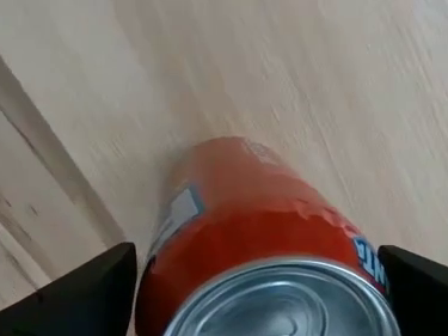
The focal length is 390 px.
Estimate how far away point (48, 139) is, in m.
0.23
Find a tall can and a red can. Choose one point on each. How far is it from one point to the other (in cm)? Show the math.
Tall can: at (265, 325), depth ≈ 8.3 cm
Red can: at (247, 215), depth ≈ 8.6 cm
Difference in the image plane ≈ 2.4 cm
Depth difference = 8.6 - 8.3 = 0.3 cm
Straight-line distance = √(difference in the image plane² + depth difference²) = √(2.4² + 0.3²) = 2.4 cm
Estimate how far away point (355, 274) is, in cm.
8.0
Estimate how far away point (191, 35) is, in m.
0.18
